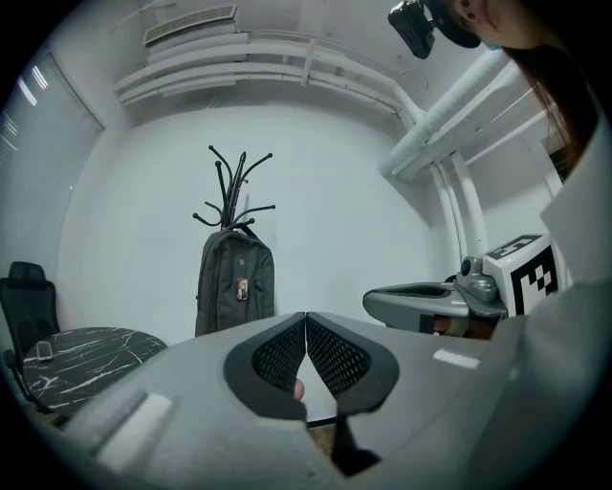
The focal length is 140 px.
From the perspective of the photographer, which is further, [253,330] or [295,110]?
[295,110]

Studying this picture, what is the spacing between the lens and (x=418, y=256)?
1.025 meters

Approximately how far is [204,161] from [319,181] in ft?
2.856

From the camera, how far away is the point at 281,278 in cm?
78.6

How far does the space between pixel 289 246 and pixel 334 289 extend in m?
0.371

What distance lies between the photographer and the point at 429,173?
1365 millimetres

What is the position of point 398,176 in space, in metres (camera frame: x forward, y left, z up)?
(1.158, -0.877, 0.634)

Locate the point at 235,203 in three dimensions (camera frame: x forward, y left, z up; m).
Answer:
(0.577, 0.302, 0.173)

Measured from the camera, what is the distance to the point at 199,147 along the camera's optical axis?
2.823 ft

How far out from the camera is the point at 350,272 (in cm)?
87.4

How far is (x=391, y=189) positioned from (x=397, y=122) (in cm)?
134.8

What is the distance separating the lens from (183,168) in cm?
80.0

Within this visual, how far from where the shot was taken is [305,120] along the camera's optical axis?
1.124 meters

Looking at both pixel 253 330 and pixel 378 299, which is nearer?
pixel 253 330

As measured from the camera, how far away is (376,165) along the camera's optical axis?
1.154 metres

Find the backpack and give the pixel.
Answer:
[236, 283]

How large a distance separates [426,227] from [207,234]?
5.789ft

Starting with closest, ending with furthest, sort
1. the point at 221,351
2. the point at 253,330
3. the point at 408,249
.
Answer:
1. the point at 221,351
2. the point at 253,330
3. the point at 408,249
